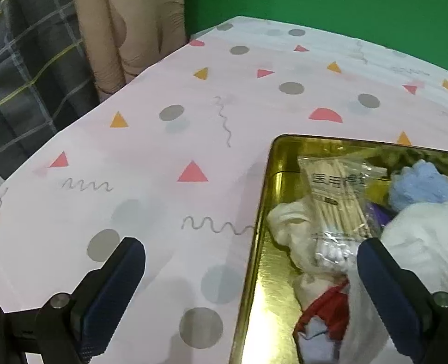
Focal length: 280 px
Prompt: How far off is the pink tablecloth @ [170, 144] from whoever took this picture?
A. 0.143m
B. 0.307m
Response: B

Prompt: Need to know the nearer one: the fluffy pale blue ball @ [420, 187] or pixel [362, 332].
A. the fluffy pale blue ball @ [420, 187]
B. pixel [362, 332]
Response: B

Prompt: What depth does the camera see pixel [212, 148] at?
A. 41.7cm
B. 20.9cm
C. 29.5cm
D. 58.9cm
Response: C

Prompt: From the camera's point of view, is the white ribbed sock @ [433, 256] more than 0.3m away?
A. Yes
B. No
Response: B

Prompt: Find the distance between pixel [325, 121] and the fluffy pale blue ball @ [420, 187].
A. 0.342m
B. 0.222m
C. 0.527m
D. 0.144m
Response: D

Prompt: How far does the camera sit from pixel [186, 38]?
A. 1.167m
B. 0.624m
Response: B

